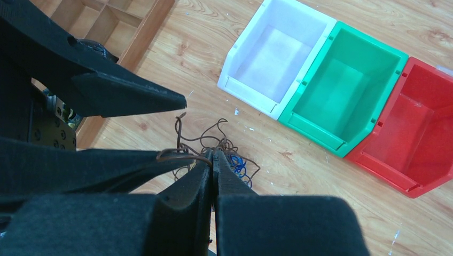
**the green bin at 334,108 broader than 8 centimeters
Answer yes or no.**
yes

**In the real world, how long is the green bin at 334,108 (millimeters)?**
I'd guess 185 millimeters.

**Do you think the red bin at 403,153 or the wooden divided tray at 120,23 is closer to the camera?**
That's the red bin.

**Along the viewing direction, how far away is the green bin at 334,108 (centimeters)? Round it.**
Depth: 41 centimeters.

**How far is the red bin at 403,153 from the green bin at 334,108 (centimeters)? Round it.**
That's roughly 14 centimeters.

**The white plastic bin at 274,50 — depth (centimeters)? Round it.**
It's about 44 centimeters away.

